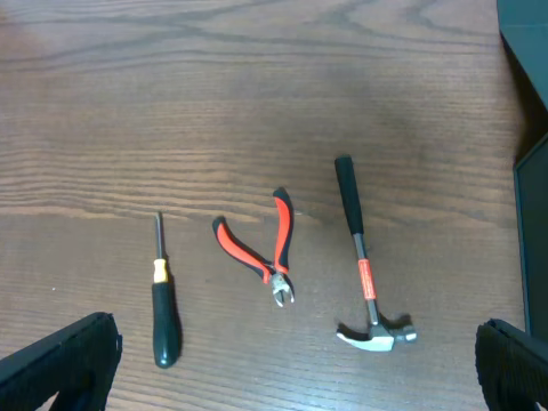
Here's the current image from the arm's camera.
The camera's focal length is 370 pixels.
Where does the hammer @ 381,337 sit laterally compared with the fingertips?
A: left 7.0 cm
B: right 7.0 cm
B
Is it an upward or downward move in the gripper's image to point at the hammer @ 381,337?
A: up
B: down
B
Still short of the screwdriver @ 166,332 after the jaws advance 30 cm straight ahead?
A: Yes
B: No
B
What's the depth of the hammer @ 381,337 in this frame?
A: 62.6 cm
B: 31.1 cm
B
Q: lateral offset of the pliers @ 272,272 from the end effector's fingertips.
A: right 2.5 cm
B: left 2.5 cm
B
Left/right offset of the screwdriver @ 166,332 with respect to the end effector?
A: right 12.2 cm
B: left 12.2 cm
B
